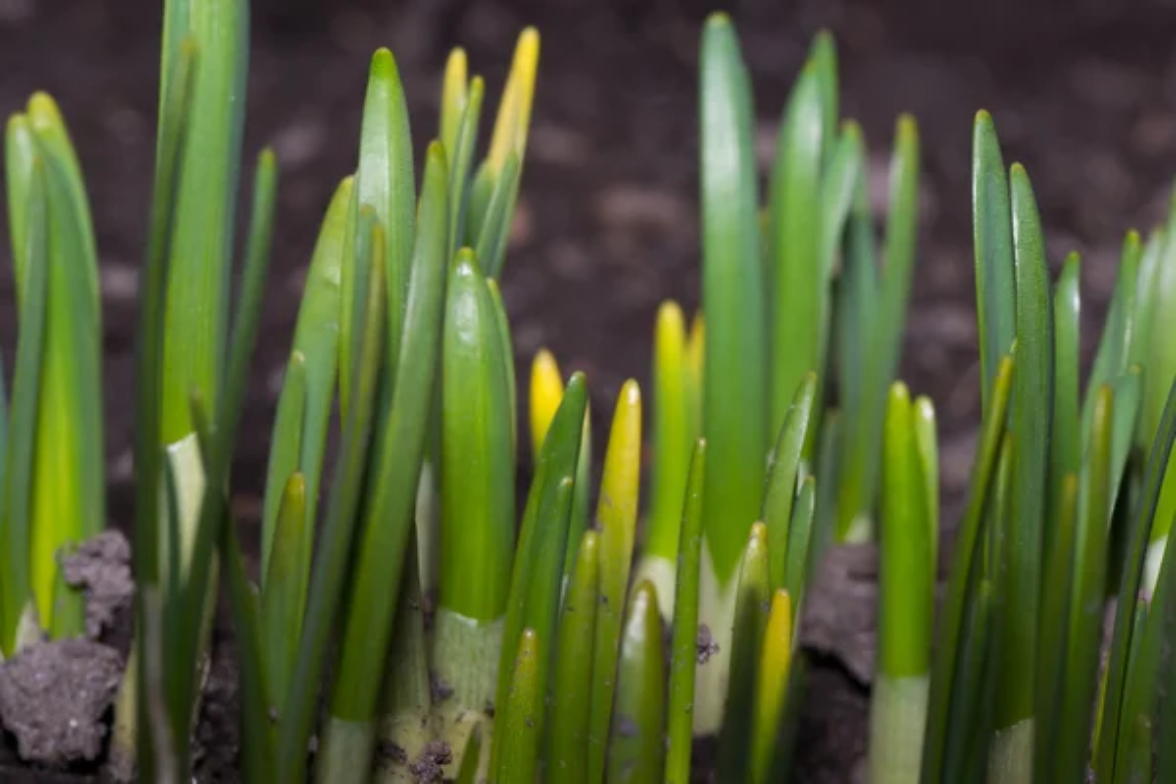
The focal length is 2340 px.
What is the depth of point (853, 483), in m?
0.428
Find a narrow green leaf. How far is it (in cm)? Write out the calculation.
Location: (149, 396)
Endpoints: (144, 773), (167, 14)
Size in pixels = √((167 - 144)² + (773 - 14)²) = 759 px
Physical size ≈ 10.0 cm
Depth = focal length × physical size / size in pixels = 2340 × 10.0 / 759 = 30.8 cm
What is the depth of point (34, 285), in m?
0.353
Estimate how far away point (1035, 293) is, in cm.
31.7
